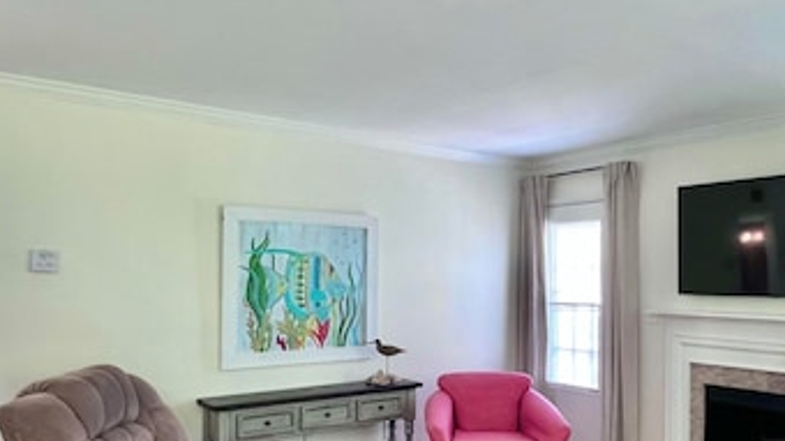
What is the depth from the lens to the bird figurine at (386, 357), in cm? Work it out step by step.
Opposite edges: (389, 343), (374, 384)
Physical size across the view ≈ 30.0 cm
Size in pixels = √((389 − 374)² + (384 − 343)²) = 44 px
Focal length ≈ 670 px
Depth = focal length × physical size / size in pixels = 670 × 30.0 / 44 = 456.8 cm
